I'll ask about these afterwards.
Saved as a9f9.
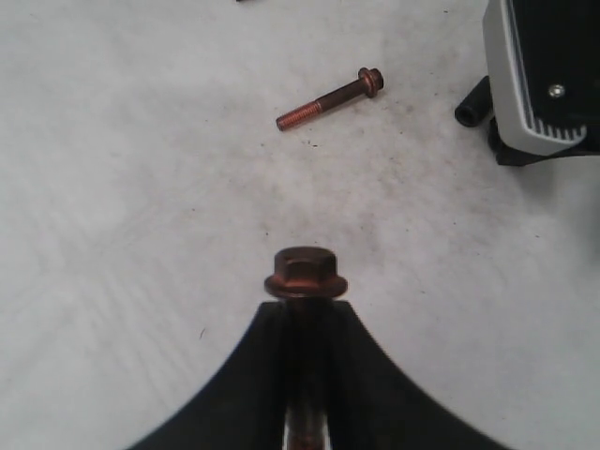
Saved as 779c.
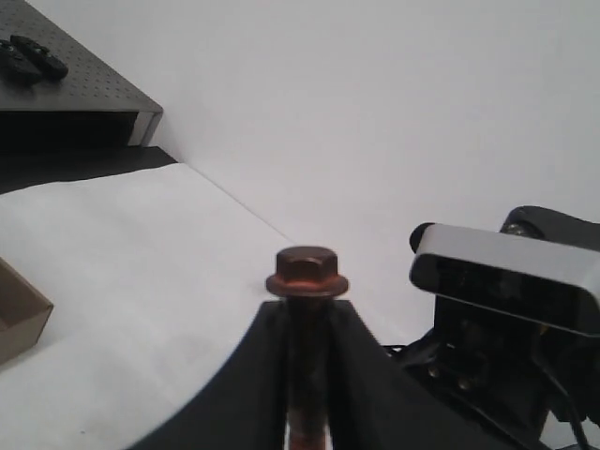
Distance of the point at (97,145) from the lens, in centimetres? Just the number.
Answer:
72.6
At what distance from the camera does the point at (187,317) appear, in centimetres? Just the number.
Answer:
51.8
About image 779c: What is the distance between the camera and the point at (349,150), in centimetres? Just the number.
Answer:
70.3
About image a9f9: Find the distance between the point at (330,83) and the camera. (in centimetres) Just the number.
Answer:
29.8
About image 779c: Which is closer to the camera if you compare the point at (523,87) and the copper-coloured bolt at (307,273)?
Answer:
copper-coloured bolt at (307,273)
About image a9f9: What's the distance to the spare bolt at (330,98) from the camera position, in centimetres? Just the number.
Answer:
28.6
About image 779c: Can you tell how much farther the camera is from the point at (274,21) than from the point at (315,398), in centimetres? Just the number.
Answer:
59.9
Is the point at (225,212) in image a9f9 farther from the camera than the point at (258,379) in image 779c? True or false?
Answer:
True
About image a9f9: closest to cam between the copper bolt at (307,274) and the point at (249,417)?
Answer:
point at (249,417)
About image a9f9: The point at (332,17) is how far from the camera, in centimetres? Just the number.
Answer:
31.1
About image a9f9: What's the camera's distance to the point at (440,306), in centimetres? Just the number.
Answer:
26.7
